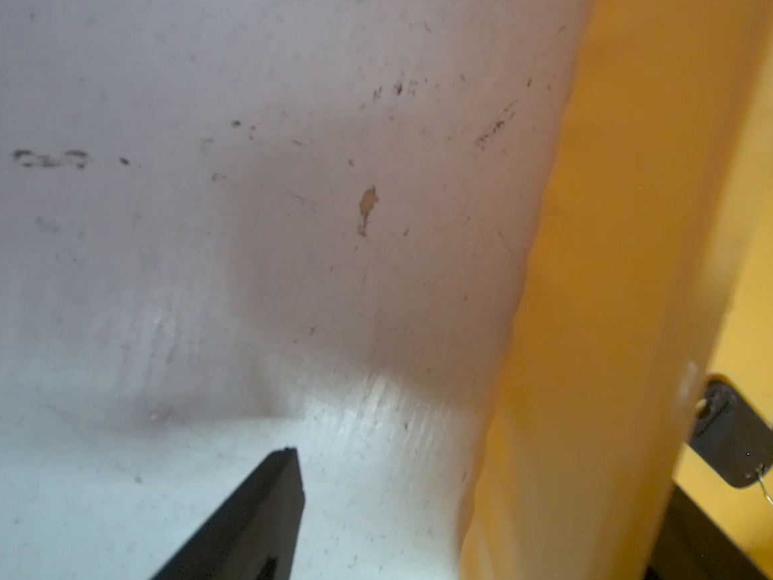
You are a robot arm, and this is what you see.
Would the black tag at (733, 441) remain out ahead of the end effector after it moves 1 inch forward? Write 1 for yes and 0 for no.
1
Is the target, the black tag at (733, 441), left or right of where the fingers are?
Right.
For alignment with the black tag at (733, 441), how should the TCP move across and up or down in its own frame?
Right by 9.1 cm / down by 3.6 cm.
